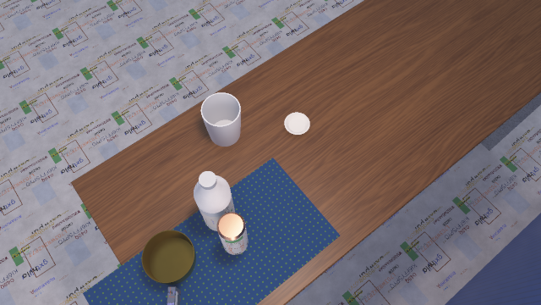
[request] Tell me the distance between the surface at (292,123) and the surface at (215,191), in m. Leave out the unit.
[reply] 0.34
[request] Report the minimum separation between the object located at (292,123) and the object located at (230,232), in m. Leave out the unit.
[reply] 0.26
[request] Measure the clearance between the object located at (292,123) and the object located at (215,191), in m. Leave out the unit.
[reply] 0.22
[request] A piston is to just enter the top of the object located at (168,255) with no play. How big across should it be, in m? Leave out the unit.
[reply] 0.10
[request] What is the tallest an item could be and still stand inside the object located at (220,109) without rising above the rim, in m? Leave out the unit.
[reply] 0.11
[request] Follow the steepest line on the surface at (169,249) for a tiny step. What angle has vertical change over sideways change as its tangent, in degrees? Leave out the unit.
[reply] 0
